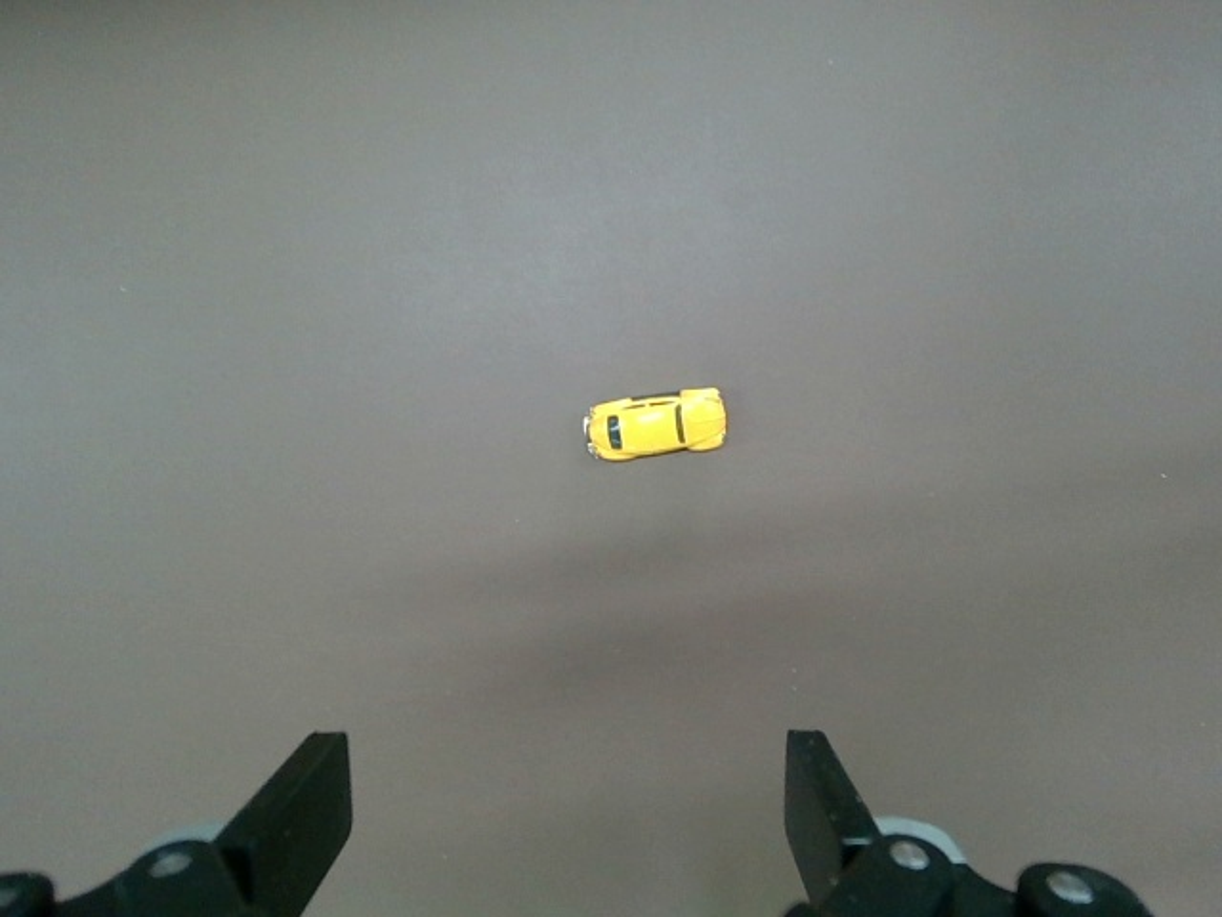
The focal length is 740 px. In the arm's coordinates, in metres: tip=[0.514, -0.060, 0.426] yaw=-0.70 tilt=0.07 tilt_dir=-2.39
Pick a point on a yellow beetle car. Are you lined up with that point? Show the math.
Yellow beetle car: at (673, 421)
Spot straight below the gripper: (608, 459)
Gap right in the picture ≈ 0.049 m
Gap up in the picture ≈ 0.030 m
Picture right, in the arm's axes = (cos(yaw), sin(yaw)) = (cos(-0.70), sin(-0.70)) = (0.765, -0.644)
Picture up, in the arm's axes = (-sin(yaw), cos(yaw)) = (0.644, 0.765)
Move = gap right · picture right + gap up · picture up = 0.049 · (0.765, -0.644) + 0.030 · (0.644, 0.765) = (0.057, -0.009) m
Target = tip + move = (0.514, -0.060) + (0.057, -0.009) = (0.571, -0.069) m
Length of the move = √(0.057² + (-0.009)²) = 0.058 m
Lined up (within 0.02 m)? 0.058 ≥ 0.02, so no
